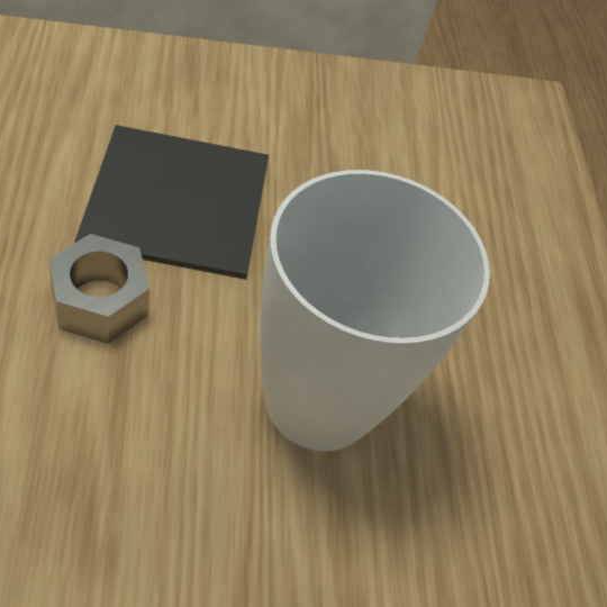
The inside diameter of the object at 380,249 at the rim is 0.068 m.
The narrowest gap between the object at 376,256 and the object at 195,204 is 0.044 m.
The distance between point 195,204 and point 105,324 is 0.088 m.
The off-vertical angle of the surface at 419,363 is 3 deg.
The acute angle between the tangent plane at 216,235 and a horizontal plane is 0 deg.
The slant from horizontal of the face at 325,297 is 81 deg.
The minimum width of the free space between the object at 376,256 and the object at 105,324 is 0.054 m.
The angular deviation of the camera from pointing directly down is 38 deg.
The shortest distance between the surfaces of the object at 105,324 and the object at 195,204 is 0.008 m.
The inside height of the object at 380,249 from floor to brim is 0.093 m.
